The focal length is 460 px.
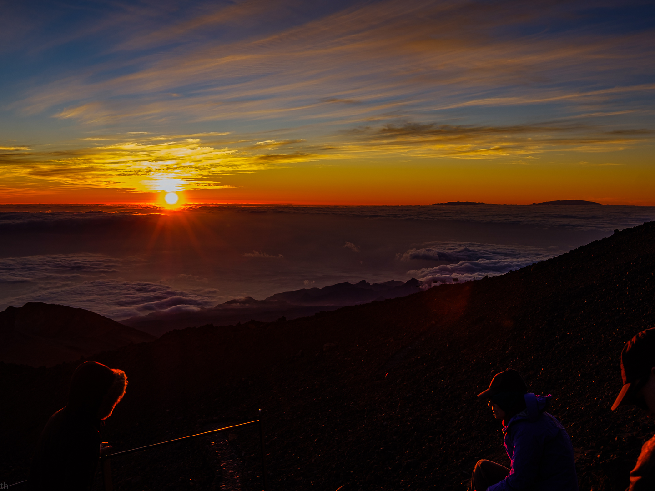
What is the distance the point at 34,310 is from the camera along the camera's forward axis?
74.6 m

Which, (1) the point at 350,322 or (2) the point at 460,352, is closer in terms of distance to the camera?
(2) the point at 460,352

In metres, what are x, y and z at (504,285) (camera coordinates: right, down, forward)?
(5.06, 1.14, 13.28)

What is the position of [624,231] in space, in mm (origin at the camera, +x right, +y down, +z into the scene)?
(8560, -407, 13430)

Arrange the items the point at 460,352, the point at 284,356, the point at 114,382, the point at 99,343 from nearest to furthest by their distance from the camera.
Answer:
1. the point at 114,382
2. the point at 460,352
3. the point at 284,356
4. the point at 99,343

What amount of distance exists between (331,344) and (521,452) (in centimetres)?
1003

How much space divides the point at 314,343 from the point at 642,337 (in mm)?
12331

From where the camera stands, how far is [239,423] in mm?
11375

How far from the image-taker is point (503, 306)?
38.1 feet

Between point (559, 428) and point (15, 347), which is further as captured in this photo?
point (15, 347)

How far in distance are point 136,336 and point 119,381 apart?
249ft

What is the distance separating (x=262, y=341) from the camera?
14.7 meters

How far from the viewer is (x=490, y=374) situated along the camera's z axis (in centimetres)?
882

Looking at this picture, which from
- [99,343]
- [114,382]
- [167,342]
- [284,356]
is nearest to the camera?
[114,382]

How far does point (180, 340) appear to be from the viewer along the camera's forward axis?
53.1 feet

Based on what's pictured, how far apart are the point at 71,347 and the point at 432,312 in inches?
2475

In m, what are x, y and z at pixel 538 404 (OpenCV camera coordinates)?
(1.48, 1.12, 3.25)

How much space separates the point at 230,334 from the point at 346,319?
13.2 feet

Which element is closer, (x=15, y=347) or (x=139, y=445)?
(x=139, y=445)

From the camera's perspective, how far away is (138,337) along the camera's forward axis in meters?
72.1

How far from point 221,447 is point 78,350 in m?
62.8

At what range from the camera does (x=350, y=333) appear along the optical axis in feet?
45.3

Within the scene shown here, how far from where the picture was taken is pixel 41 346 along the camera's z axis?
6003 centimetres
